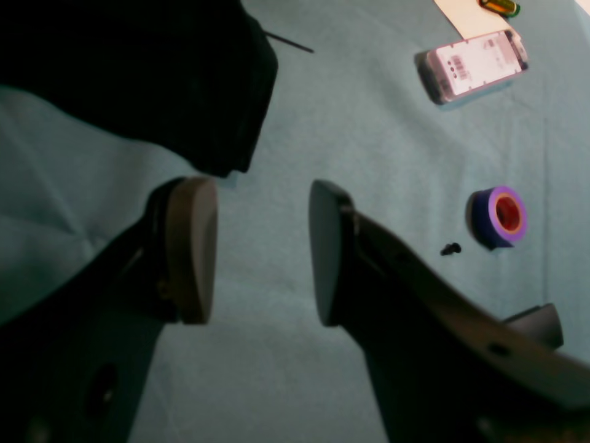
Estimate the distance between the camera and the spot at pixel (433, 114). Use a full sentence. Along the camera's viewing axis, the spot at pixel (433, 114) is 32.0 centimeters out.
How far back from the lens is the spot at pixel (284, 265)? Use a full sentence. Seen from the camera, the spot at pixel (284, 265) lies at a depth of 22.9 centimeters.
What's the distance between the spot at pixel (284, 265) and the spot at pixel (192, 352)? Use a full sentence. The 3D distance between the spot at pixel (284, 265) and the spot at pixel (192, 352) comes to 7.9 centimeters.
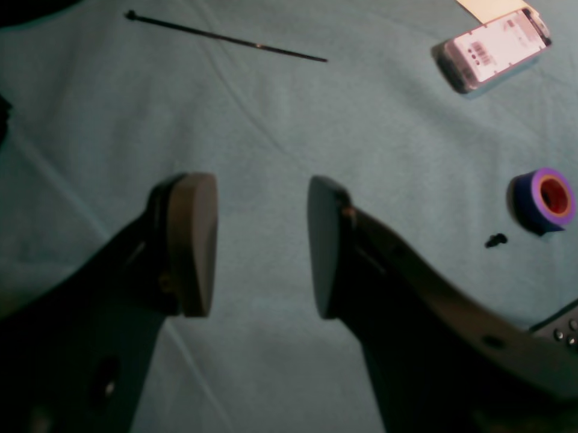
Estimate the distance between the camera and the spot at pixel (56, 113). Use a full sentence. Along the camera's viewing axis, the spot at pixel (56, 113) is 18.6 centimeters out.
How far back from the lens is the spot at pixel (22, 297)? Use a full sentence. Seen from the camera, the spot at pixel (22, 297) lies at a depth of 16.1 centimeters.
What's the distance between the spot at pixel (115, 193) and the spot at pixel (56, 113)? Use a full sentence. The 3D distance between the spot at pixel (115, 193) and the spot at pixel (56, 113) comes to 6.0 centimeters.
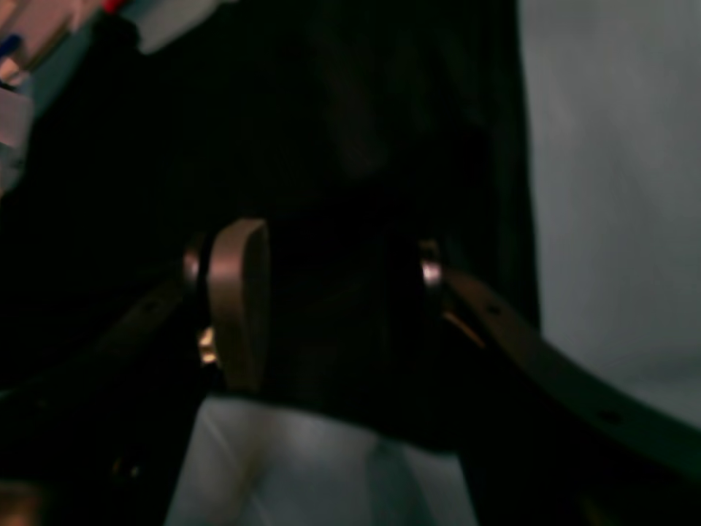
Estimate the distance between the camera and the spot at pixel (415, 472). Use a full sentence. Along the camera's viewing axis, the spot at pixel (415, 472) is 17.3 centimeters out.
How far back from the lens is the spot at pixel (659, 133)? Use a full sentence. Seen from the camera, the spot at pixel (659, 133) lies at a depth of 14.9 centimeters.
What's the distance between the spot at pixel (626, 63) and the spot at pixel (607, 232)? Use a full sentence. The 3D distance between the spot at pixel (626, 63) and the spot at pixel (607, 232) comes to 6.6 centimeters.
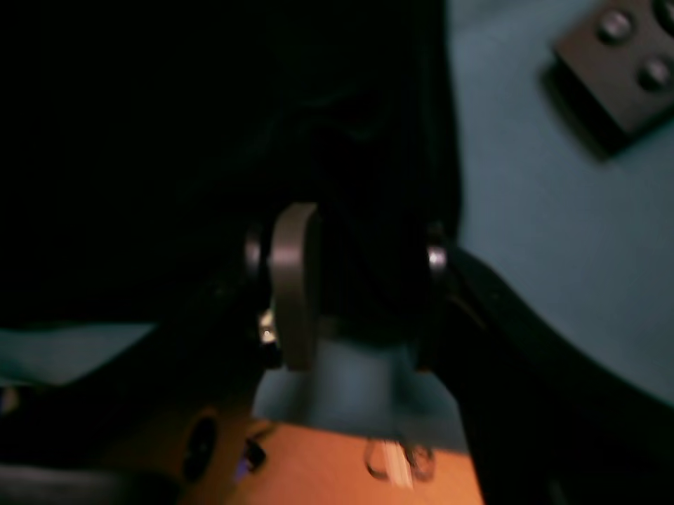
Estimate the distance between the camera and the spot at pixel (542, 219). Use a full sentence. Along the camera's viewing axis, the spot at pixel (542, 219) is 13.5 centimeters out.
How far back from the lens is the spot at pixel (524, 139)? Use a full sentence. Seen from the camera, the spot at pixel (524, 139) lies at a depth of 13.7 centimeters.
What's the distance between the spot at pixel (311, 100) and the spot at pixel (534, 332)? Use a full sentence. The 3D distance between the spot at pixel (311, 100) and the spot at pixel (534, 332) comes to 13.4 centimeters.
